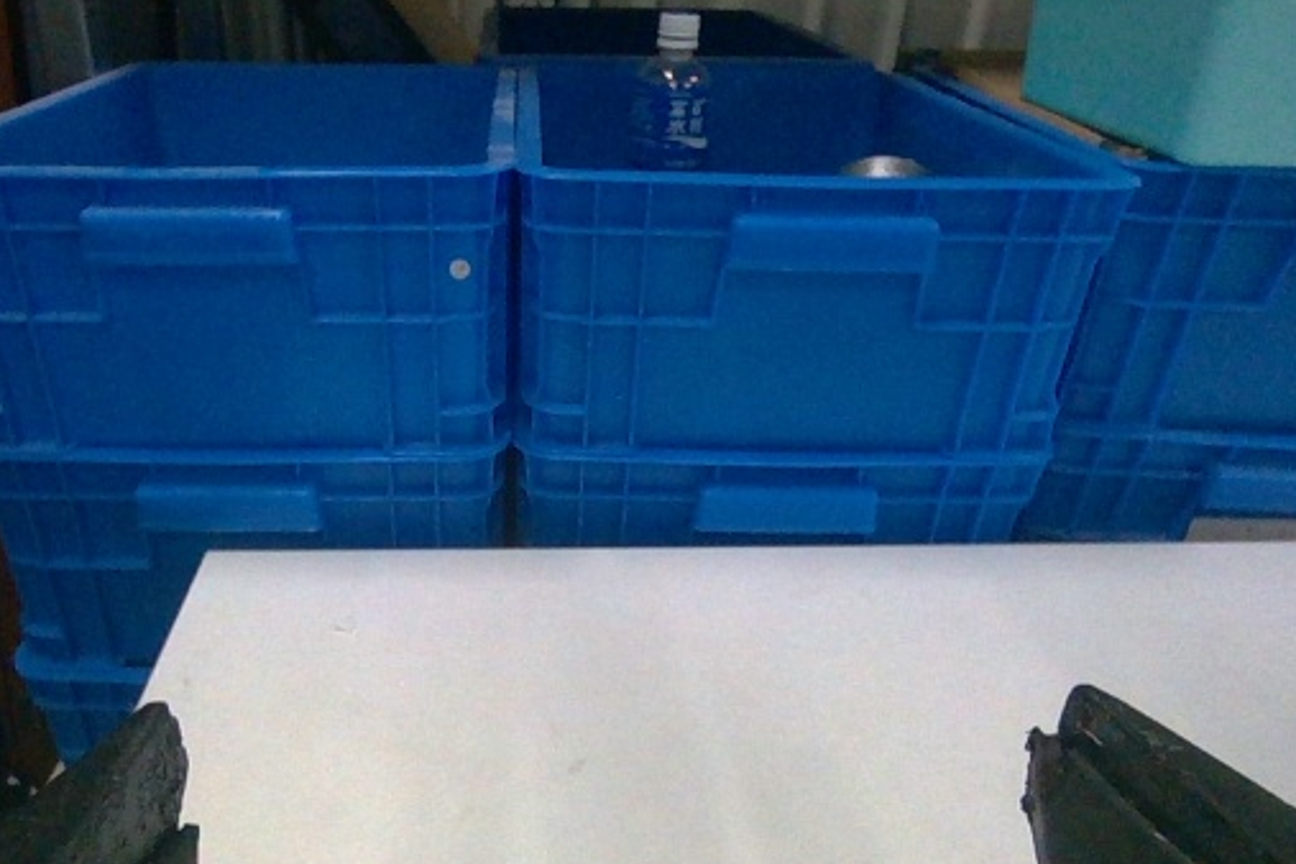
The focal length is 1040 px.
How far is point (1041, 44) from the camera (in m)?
0.696
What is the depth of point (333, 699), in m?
0.486
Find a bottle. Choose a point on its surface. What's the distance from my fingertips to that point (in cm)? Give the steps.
Where the fingertips would meet: pixel (617, 742), depth: about 10.0 cm
Bottle: pixel (673, 83), depth: about 79.1 cm
Forward = object depth - fingertip depth = 79.1 - 10.0 = 69.1 cm
Right of the fingertips: about 10.3 cm
Down from the fingertips: about -34.9 cm
Distance = sqrt(forward^2 + right^2 + down^2) = sqrt(69.1^2 + 10.3^2 + (-34.9)^2) = 78.1 cm
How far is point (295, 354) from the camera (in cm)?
54.5
